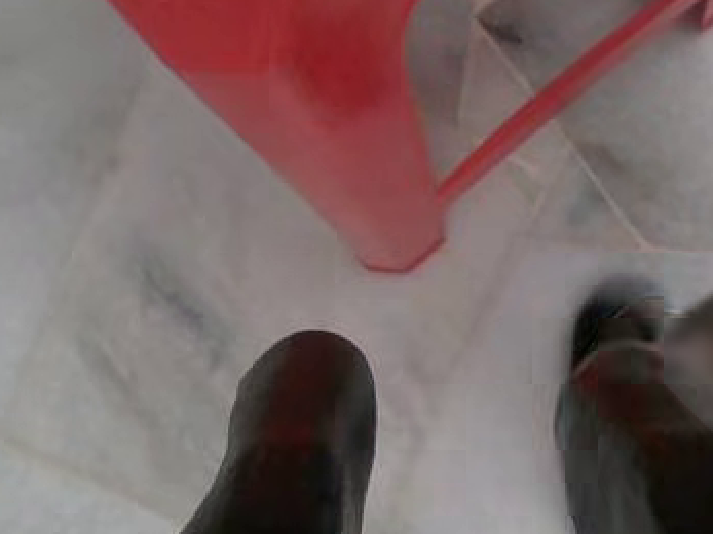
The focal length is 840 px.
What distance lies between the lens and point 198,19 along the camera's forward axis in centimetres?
21.1

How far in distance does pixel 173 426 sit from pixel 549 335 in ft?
1.01

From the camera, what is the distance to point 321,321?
25.51 inches

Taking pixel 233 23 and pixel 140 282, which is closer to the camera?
pixel 233 23

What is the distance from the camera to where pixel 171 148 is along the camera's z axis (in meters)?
0.67

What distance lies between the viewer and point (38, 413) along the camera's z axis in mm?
696

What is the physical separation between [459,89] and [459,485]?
30.0 cm

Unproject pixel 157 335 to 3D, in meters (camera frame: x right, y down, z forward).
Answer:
(-0.157, 0.057, 0.675)

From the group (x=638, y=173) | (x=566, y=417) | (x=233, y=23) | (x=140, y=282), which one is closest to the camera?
(x=566, y=417)

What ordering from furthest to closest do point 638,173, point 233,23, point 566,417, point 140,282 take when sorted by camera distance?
point 140,282 > point 638,173 > point 233,23 > point 566,417

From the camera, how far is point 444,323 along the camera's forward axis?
62.8 centimetres

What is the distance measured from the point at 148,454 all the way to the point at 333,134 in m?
0.46

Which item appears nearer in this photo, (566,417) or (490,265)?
(566,417)

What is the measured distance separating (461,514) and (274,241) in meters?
0.26

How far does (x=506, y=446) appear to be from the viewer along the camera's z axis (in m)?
0.62

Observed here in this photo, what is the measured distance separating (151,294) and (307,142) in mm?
412

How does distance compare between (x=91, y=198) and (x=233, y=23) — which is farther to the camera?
(x=91, y=198)

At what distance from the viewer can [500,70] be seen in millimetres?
627

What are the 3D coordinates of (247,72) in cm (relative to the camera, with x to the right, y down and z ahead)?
(-2.8, -5.1, 23.1)

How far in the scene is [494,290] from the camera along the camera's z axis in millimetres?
623

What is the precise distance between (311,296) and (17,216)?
25.1cm

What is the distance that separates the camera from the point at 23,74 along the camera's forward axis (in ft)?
2.28

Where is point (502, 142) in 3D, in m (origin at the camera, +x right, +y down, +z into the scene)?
(0.086, -0.071, 0.494)
